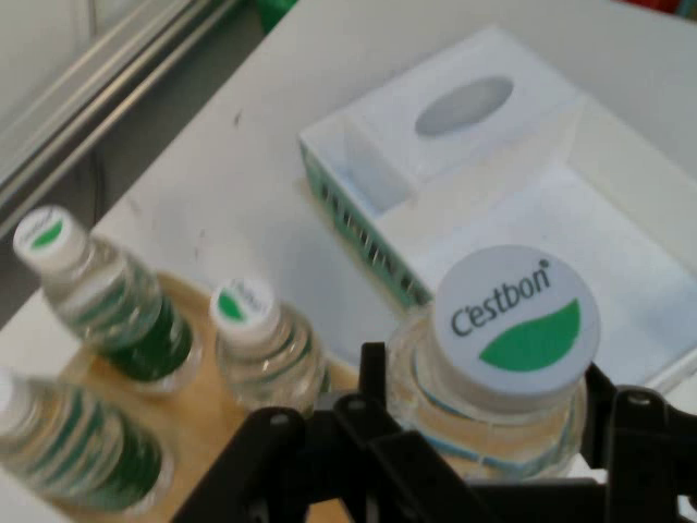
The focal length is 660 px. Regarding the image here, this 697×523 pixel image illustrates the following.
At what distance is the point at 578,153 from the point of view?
0.545 metres

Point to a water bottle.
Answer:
(502, 359)

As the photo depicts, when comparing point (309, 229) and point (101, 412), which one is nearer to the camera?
point (101, 412)

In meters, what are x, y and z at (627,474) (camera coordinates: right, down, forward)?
(0.044, 0.034, 0.105)

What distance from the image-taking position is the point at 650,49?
0.625 meters

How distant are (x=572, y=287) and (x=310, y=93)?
540 millimetres

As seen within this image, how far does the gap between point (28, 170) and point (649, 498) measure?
68.9cm

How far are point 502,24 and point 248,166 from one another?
11.54 inches

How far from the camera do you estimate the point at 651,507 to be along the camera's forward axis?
0.096 meters

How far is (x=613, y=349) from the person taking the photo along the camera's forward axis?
48.2cm

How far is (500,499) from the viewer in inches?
4.29

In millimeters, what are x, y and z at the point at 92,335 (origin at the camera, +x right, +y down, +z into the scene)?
(-156, 45, 403)

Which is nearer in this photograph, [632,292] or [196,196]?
[632,292]

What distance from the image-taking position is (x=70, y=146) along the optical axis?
0.701 meters

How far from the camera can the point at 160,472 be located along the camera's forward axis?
1.461 feet

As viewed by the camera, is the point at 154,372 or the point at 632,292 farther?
the point at 632,292

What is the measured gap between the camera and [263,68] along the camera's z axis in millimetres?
670

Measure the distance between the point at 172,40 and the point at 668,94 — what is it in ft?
1.720
